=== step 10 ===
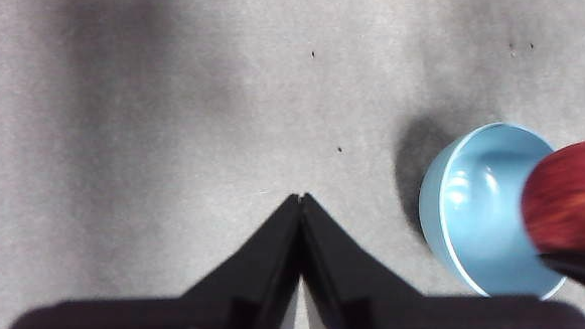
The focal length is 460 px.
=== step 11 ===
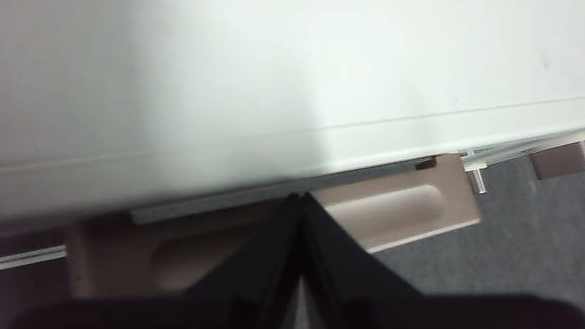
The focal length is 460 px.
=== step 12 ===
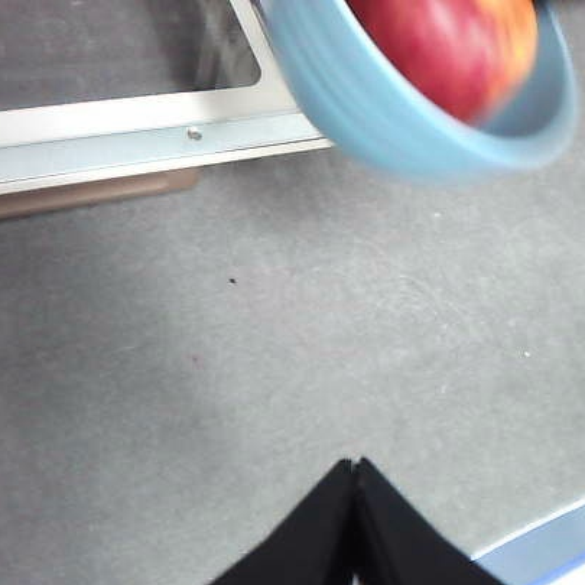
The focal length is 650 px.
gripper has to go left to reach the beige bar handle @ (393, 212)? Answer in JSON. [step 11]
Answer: {"result": false}
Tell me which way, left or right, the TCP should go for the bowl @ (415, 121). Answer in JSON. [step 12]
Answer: {"result": "right"}
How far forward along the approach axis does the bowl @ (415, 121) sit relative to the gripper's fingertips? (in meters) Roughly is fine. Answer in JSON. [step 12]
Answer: {"result_m": 0.12}
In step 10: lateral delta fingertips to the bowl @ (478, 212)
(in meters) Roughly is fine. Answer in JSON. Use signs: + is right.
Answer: {"right_m": 0.14}
